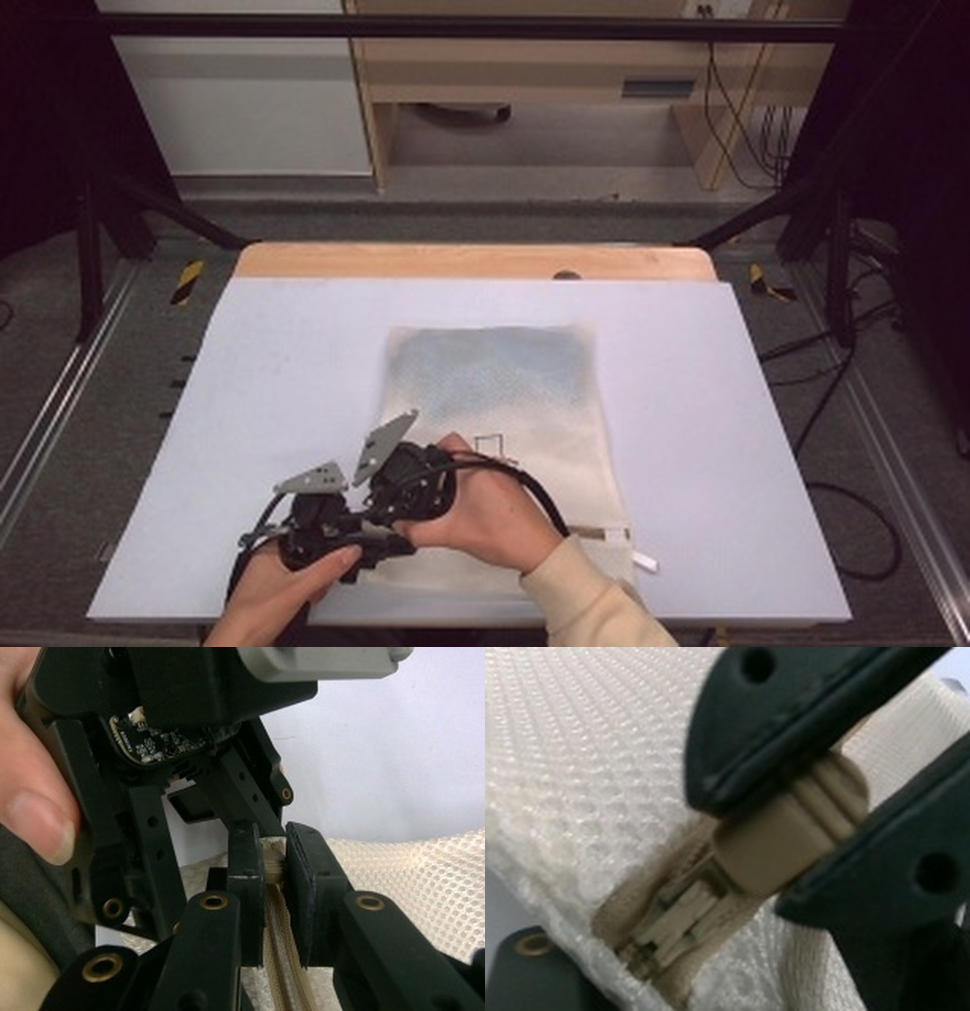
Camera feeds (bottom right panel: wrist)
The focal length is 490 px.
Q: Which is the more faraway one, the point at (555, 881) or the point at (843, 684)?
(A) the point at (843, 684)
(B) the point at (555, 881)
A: B
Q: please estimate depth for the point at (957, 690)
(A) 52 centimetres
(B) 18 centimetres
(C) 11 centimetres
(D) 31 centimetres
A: D
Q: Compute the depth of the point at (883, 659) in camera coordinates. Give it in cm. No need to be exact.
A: 4 centimetres
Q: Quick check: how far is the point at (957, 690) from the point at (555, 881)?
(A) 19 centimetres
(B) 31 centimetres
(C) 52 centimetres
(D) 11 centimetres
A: B
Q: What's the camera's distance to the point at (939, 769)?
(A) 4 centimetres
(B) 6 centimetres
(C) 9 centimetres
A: A
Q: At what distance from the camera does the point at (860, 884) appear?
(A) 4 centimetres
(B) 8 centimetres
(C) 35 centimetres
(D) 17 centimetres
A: A
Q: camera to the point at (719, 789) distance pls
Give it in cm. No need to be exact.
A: 4 centimetres
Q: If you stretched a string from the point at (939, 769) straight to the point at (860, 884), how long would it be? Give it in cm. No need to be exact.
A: 1 centimetre
